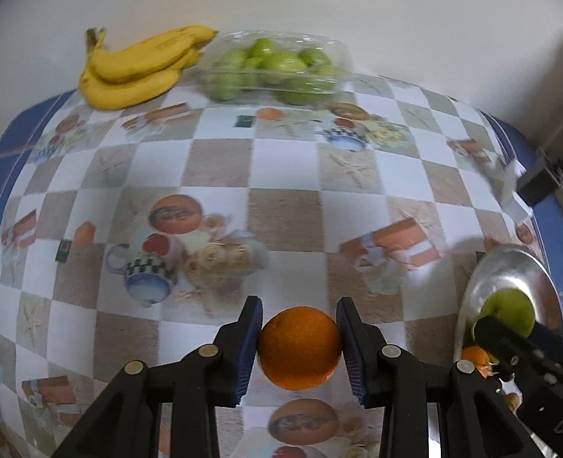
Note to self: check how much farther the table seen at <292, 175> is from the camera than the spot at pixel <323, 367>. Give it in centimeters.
15.1 centimeters
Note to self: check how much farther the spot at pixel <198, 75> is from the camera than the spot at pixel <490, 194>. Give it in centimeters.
5.8 centimeters
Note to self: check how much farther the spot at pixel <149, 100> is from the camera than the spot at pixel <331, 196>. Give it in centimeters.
5.9 centimeters
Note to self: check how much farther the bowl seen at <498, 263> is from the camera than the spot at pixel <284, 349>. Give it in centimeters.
10.5 centimeters
